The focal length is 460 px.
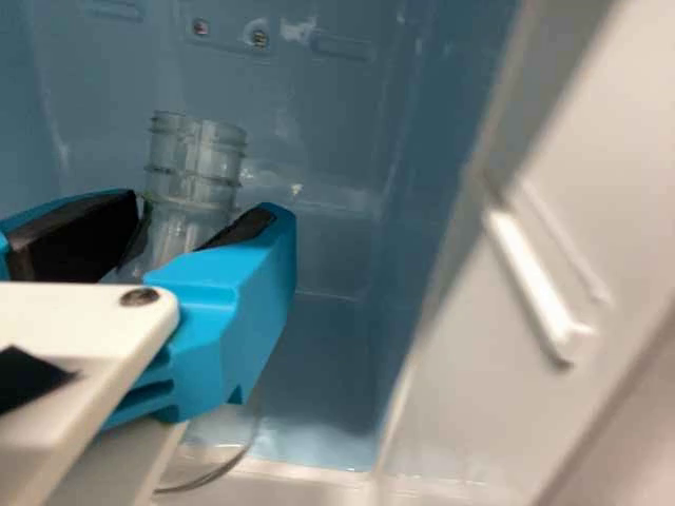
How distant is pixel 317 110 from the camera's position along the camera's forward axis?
238mm

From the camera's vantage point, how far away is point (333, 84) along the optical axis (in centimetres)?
23.0

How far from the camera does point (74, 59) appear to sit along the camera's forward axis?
22.7 centimetres

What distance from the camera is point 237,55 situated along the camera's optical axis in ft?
0.734

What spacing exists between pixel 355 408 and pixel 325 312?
0.216 feet

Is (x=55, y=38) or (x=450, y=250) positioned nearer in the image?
(x=450, y=250)

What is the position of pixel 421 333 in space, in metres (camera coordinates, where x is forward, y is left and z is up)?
(0.147, -0.028, -0.026)

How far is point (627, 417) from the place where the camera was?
0.232 ft

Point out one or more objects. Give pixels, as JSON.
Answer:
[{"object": "clear flask", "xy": [192, 158]}]

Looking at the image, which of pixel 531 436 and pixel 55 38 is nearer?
pixel 531 436

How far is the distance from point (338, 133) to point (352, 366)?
0.125m

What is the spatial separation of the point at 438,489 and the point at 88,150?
24.1cm

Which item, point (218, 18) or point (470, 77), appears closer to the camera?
point (470, 77)

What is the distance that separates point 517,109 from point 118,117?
0.694 feet

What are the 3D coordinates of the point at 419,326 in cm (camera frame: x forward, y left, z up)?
(15.0, -2.8, -2.4)

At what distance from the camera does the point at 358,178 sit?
0.257 m

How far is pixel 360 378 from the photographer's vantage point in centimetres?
24.1

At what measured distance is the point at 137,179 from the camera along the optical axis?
0.265 m
